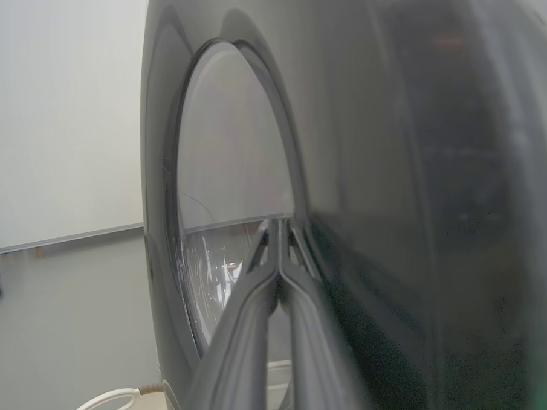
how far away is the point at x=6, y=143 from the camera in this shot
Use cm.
Approx. 80.1 cm.

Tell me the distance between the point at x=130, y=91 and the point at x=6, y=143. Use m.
Approx. 0.378 m.

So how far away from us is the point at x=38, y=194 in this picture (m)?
Approx. 0.899 m.

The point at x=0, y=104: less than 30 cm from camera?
No.

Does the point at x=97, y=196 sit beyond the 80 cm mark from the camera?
Yes.

